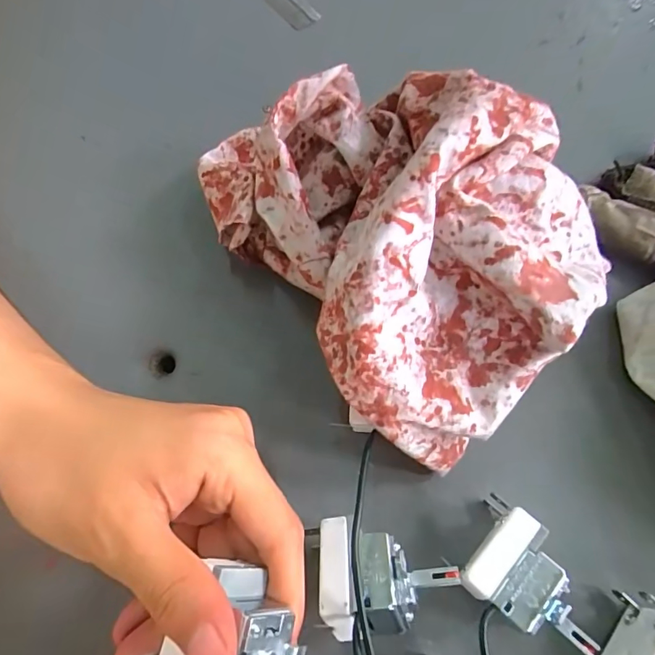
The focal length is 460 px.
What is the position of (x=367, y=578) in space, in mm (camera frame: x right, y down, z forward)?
(14, 90, 163)

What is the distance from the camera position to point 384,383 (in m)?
0.170

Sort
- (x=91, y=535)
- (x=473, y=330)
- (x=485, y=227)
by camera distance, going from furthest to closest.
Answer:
(x=473, y=330) > (x=485, y=227) > (x=91, y=535)

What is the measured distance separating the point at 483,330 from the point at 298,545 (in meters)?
0.111

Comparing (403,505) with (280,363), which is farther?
(280,363)

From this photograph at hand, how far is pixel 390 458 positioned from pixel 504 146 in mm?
141

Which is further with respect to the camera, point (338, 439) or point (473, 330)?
point (338, 439)

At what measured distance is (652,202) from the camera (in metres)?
0.243

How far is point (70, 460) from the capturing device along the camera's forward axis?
14.9cm

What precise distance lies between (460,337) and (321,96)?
0.123m

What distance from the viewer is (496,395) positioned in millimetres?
184

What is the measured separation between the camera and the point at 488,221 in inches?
6.59

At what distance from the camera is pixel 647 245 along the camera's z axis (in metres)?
0.236

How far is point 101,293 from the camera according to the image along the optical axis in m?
0.244

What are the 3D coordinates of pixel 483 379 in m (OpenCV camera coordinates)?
(0.064, 0.021, 0.186)

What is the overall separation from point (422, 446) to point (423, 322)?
51 mm

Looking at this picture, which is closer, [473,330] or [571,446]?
[473,330]

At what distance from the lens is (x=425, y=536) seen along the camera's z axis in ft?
0.659

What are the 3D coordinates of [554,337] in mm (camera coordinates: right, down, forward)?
(79, 4, 159)

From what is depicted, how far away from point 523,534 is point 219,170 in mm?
214

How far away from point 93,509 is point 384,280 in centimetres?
12.0

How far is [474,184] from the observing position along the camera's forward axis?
0.169 m

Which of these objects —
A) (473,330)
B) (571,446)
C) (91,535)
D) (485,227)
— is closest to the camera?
(91,535)
